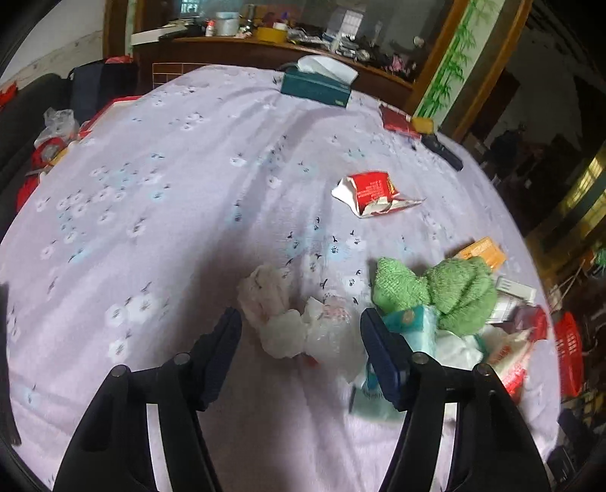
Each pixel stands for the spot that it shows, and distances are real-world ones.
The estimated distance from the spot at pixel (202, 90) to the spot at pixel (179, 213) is 351 millimeters.
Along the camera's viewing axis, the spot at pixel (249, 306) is 148 millimeters out.
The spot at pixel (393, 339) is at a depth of 89 millimeters.
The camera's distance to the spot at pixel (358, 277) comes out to 195 millimeters.
